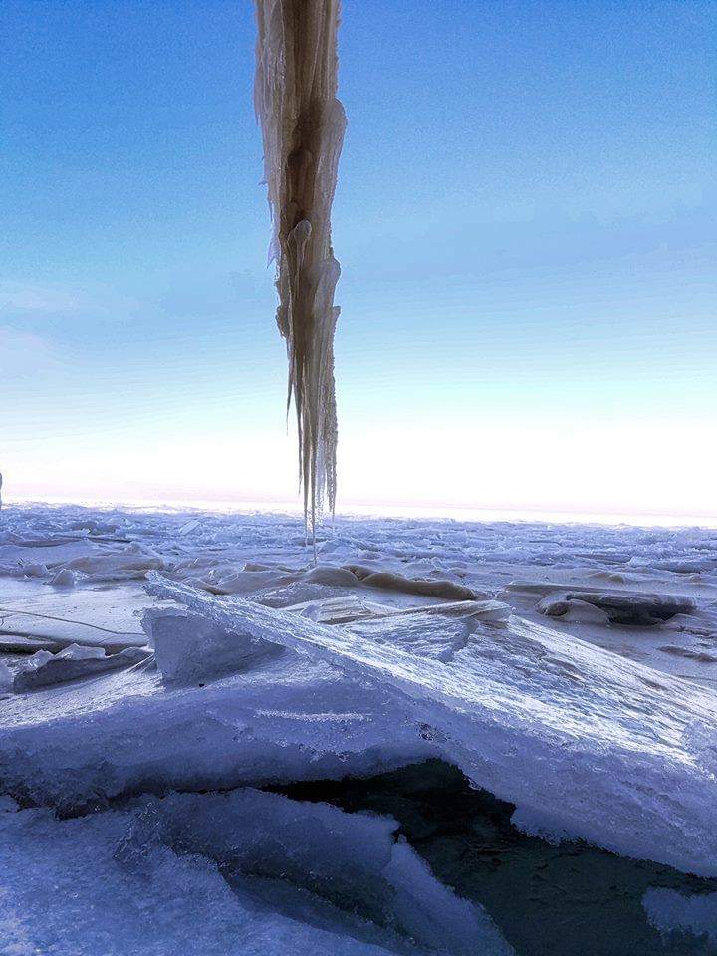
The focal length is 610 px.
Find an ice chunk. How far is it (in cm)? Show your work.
Position in the image: (200, 646)
Endpoints: (147, 636), (280, 653)
Size in the image = √((280 − 147)² + (653 − 636)²) = 134 px
Real size ≈ 33.0 cm
Depth = focal length × real size / size in the image = 610 × 33.0 / 134 = 150.2 cm
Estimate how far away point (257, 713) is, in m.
1.296
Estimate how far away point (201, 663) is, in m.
1.497
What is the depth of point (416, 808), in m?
1.263
